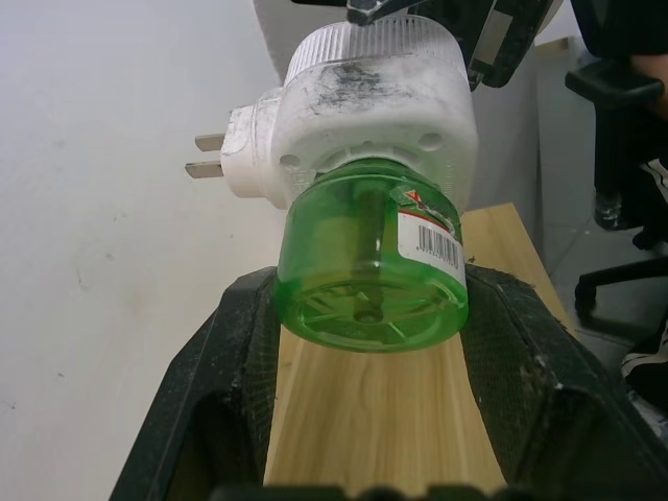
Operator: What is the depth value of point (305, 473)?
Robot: Approx. 30 cm.
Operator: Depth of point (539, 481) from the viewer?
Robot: Approx. 7 cm.
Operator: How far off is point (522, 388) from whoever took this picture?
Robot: Approx. 7 cm.
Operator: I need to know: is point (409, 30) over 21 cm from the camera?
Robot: No.
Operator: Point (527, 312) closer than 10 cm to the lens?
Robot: Yes.
